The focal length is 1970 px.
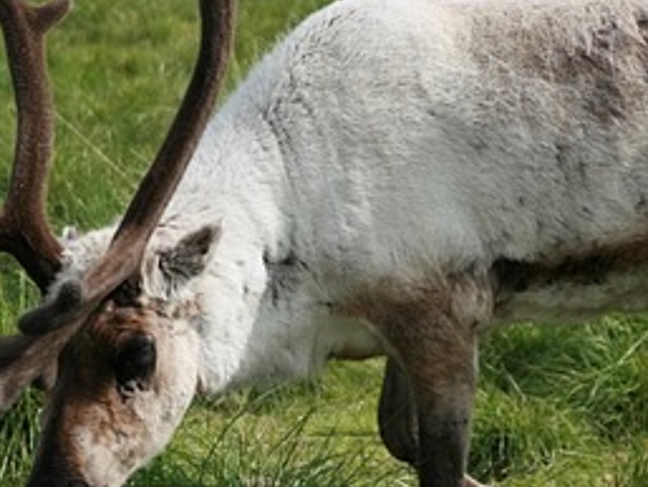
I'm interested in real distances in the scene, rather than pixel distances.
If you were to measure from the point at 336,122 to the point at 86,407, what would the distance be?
3.14 feet

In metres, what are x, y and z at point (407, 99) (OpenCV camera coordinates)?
(0.21, -0.36, 4.89)

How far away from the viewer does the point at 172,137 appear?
4.58m

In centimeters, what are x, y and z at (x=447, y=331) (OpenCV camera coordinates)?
(30, 22, 481)

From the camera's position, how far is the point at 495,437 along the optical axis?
593 cm

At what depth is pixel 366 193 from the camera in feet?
15.7

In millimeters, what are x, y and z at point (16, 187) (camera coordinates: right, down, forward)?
(-698, -126, 4557)

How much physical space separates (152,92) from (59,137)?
3.35 ft

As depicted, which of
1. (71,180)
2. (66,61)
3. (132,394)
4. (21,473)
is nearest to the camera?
(132,394)

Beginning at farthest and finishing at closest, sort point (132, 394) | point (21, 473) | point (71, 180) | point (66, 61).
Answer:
point (66, 61) > point (71, 180) > point (21, 473) > point (132, 394)

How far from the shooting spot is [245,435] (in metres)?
5.91

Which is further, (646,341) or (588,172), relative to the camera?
(646,341)

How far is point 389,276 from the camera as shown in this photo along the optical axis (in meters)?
4.77

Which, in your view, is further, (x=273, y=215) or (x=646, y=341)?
(x=646, y=341)

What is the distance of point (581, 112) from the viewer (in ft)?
16.0

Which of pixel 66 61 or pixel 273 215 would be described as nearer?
pixel 273 215

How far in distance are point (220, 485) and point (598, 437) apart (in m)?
1.46

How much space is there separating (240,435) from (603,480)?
1.05 m

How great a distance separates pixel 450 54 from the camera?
4970mm

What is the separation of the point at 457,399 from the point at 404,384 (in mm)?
436

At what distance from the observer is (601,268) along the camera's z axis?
194 inches

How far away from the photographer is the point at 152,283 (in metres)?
4.56

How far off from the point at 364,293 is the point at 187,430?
1.33m
